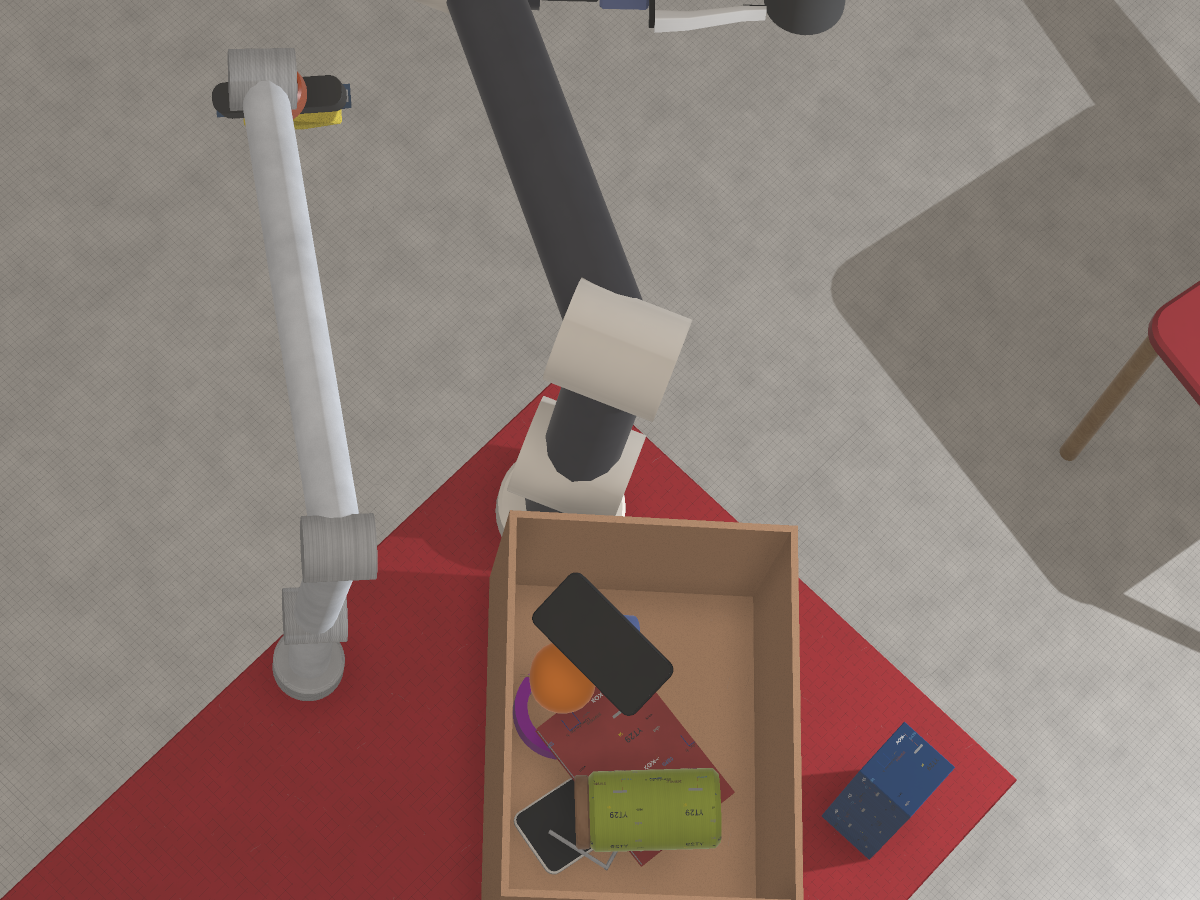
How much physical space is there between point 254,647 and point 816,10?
4.562 ft

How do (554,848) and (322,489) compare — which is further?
(554,848)

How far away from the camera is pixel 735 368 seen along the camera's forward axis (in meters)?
4.23

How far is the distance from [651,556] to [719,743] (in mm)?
226

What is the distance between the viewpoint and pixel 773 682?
302.9cm

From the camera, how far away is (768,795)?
302.1 centimetres

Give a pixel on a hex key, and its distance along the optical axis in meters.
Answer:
[584, 853], 3.042 meters

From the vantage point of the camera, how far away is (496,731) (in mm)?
2956

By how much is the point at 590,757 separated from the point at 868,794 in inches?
11.82

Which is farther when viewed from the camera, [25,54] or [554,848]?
[25,54]

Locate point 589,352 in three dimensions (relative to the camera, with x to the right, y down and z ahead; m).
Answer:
(-0.010, -0.094, 2.777)

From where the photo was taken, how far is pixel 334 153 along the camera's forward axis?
426.7 centimetres

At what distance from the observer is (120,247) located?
164.11 inches

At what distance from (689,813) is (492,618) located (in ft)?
1.02

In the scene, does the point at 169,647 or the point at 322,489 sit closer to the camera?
the point at 322,489

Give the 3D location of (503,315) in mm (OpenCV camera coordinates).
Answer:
(-141, -197, 4209)

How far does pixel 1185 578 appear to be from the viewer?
4201mm

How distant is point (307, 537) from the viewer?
97.02 inches

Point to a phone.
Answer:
(602, 644)
